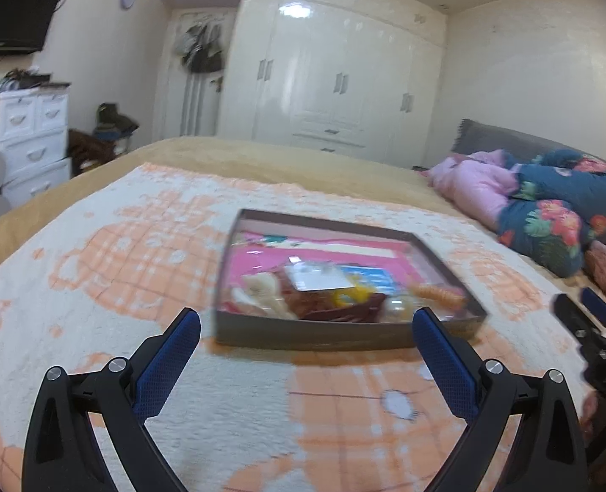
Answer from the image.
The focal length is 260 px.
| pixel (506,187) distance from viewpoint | 74 cm |
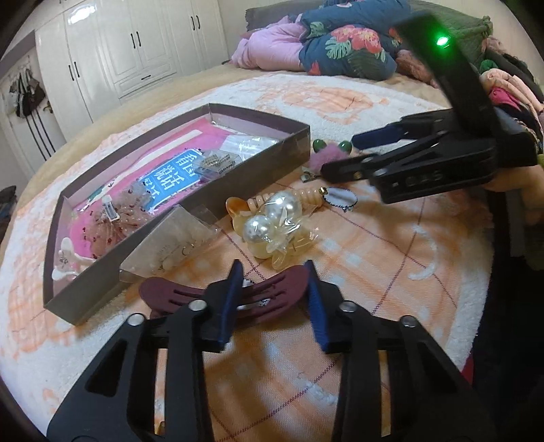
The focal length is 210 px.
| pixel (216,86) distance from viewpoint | 63 cm |
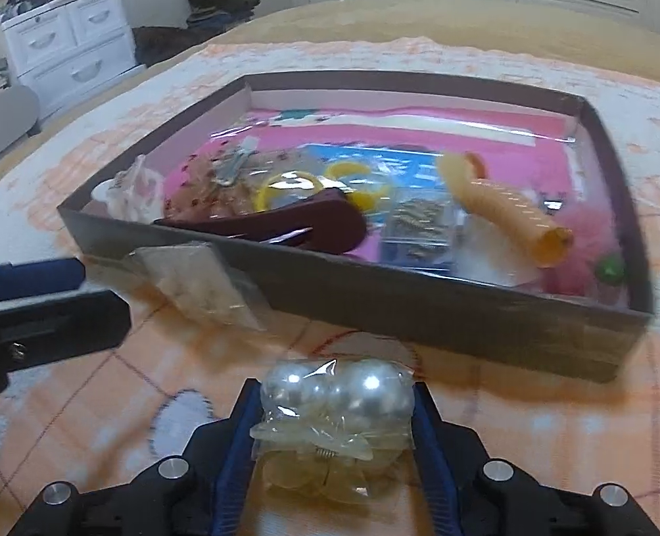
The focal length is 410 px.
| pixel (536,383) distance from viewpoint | 13 cm |
